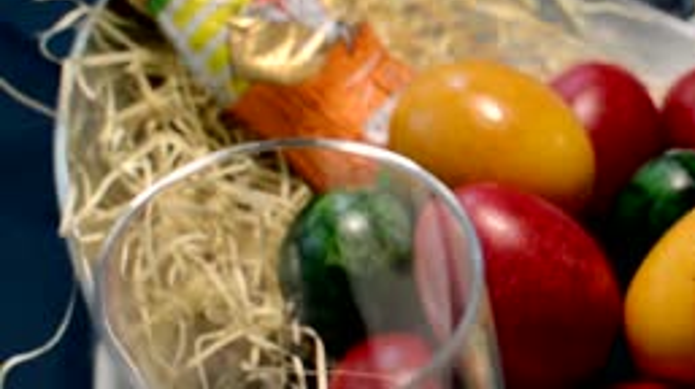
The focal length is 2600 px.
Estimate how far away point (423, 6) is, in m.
0.838
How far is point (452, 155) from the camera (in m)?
0.711
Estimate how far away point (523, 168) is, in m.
0.709
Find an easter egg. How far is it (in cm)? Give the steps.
Position in the image: (493, 131)
Endpoints: (401, 98), (593, 166)
Span in the image = sqrt((593 - 401)**2 + (166 - 98)**2) = 204 px
Real span ~ 5.6 cm
Depth = focal length * real span / span in the image = 2600 * 5.6 / 204 = 71.4 cm
